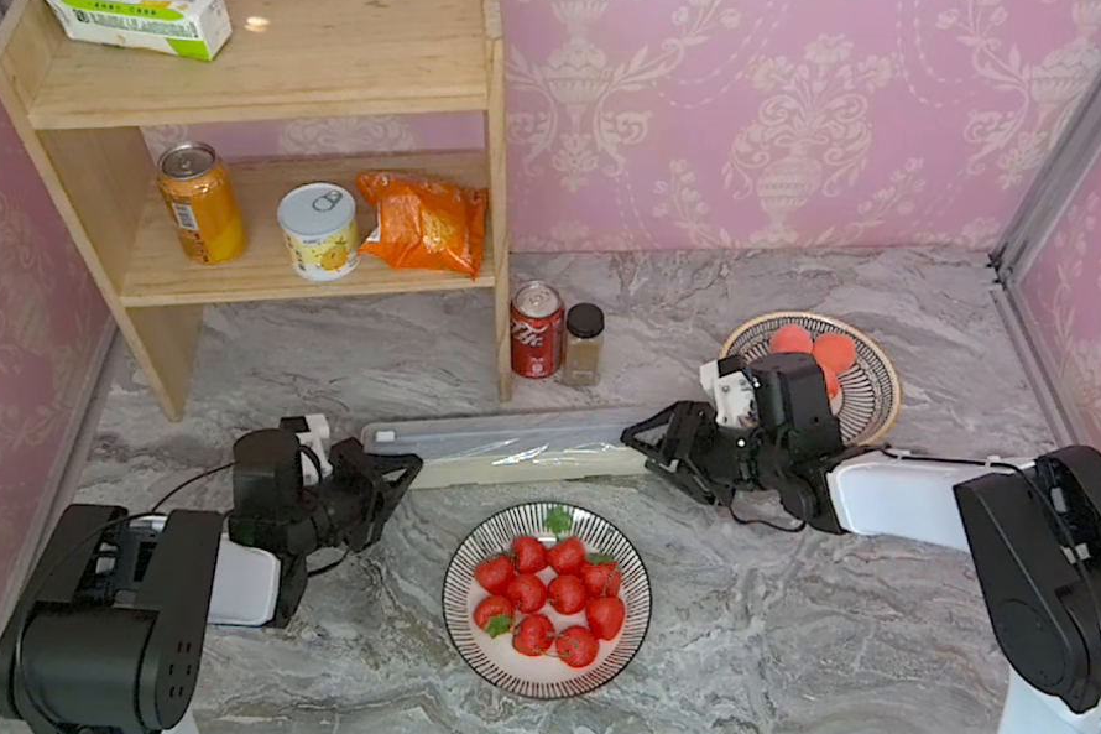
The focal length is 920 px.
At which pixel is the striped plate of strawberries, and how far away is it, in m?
(499, 662), 0.872 m
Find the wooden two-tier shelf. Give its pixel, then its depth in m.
(85, 123), 0.742 m
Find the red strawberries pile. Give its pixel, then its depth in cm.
(565, 598), 89.3 cm
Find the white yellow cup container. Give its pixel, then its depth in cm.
(322, 227), 88.0 cm
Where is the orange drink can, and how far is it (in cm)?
(204, 197), 85.2 cm
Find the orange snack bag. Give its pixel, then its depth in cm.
(419, 225), 90.0 cm
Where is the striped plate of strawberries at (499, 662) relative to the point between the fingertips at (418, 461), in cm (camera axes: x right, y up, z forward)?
8.6, -18.0, -8.9
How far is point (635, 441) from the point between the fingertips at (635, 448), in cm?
4.0
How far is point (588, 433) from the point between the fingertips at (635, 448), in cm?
5.5
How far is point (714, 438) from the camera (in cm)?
88.3
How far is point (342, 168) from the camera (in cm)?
102.6
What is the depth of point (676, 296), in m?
1.195
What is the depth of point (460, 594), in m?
0.906
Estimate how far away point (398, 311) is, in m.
1.175
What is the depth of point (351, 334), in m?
1.164
